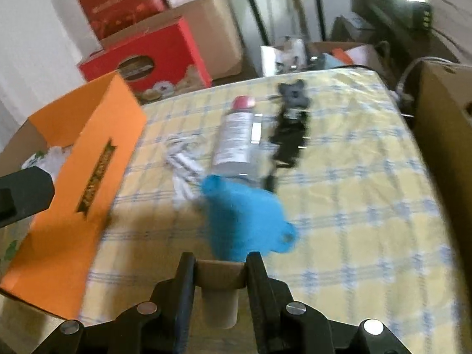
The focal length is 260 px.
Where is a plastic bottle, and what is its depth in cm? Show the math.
Location: (237, 148)
Edge pixels: (217, 136), (260, 142)
Size in the image = √((260 − 217)² + (142 − 136)²) = 43 px
Physical size ≈ 4.1 cm
Distance from the camera = focal length × physical size ÷ size in the image = 260 × 4.1 ÷ 43 = 24.8 cm
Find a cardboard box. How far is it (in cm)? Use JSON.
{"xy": [99, 118], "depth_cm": 24.7}
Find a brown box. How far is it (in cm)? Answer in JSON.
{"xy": [208, 18], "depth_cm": 58.5}
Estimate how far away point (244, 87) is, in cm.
34.7
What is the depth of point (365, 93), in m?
0.27
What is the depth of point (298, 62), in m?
0.57
